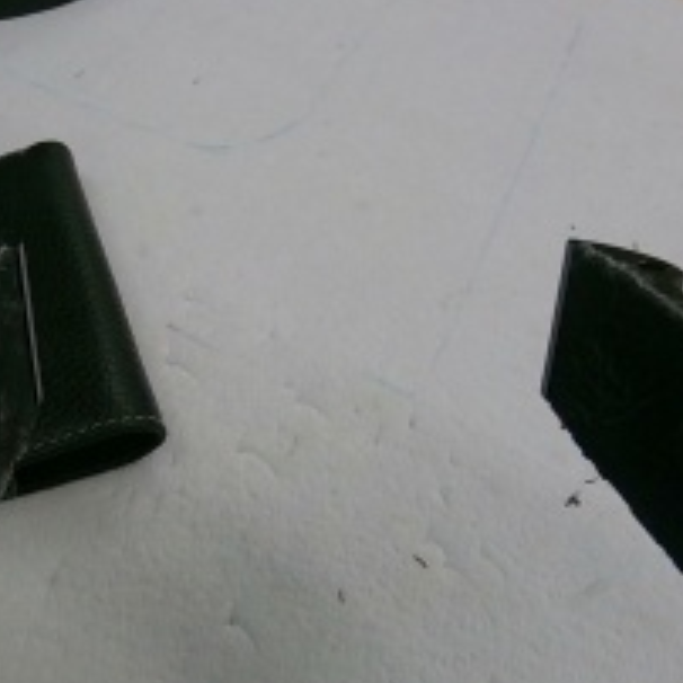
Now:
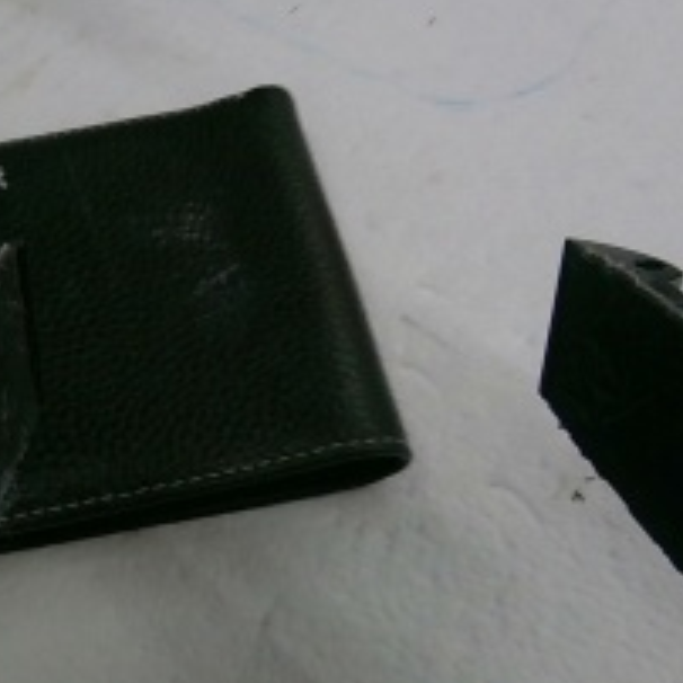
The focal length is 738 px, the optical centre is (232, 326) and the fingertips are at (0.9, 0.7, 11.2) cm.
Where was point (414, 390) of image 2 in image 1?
[177, 382]
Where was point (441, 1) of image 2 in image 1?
[205, 63]
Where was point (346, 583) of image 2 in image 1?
[120, 540]
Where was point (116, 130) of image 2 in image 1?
out of view
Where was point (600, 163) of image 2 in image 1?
[329, 191]
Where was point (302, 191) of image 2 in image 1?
[73, 226]
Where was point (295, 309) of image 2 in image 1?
[65, 321]
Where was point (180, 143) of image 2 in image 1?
out of view
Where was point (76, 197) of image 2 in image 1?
out of view
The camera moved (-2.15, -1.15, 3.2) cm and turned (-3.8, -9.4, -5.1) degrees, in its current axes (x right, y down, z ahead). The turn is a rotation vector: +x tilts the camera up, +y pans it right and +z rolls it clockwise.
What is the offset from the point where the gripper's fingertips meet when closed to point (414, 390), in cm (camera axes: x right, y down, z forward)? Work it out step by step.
In image 1: (177, 382)
Lens distortion: small
Without the rotation = (177, 382) rotated by (3.8, 9.4, 5.1) degrees = (296, 333)
Parallax in x = 296 − 414 = -118 px
Pixels from centre = 296 − 232 = 64 px
Depth = (focal length × move right − pixels from centre × move ahead) / parallax = (738 × (-2.15) − 64 × 3.2) / (-118) = (-1586.7 − 204.8) / (-118) = -1791.5 / (-118) = 15.2 cm
Right of the camera = (x − centre x) × depth / focal length = (414 − 232) × 15.2 / 738 = 3.7 cm
Down from the camera = (y − centre y) × depth / focal length = (390 − 326) × 15.2 / 738 = 1.3 cm
From the fingertips = (right, down, depth) − fingertips = (3.7, 1.3, 15.2) − (0.9, 0.7, 11.2) = (2.8, 0.6, 4.0) cm
Would the fingertips close on that exact spot? no
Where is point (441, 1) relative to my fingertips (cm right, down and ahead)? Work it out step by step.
In image 1: (205, 63)
Lens distortion: small
Without the rotation = (205, 63) rotated by (3.8, 9.4, 5.1) degrees = (354, 7)
Parallax in x = 354 − 441 = -87 px
Pixels from centre = 354 − 232 = 122 px
Depth = (focal length × move right − pixels from centre × move ahead) / parallax = (738 × (-2.15) − 122 × 3.2) / (-87) = (-1586.7 − 390.4) / (-87) = -1977.1 / (-87) = 22.7 cm
Right of the camera = (x − centre x) × depth / focal length = (441 − 232) × 22.7 / 738 = 6.4 cm
Down from the camera = (y − centre y) × depth / focal length = (1 − 326) × 22.7 / 738 = -10.0 cm
From the fingertips = (right, down, depth) − fingertips = (6.4, -10.0, 22.7) − (0.9, 0.7, 11.2) = (5.5, -10.7, 11.5) cm
Would the fingertips close on that exact spot? no
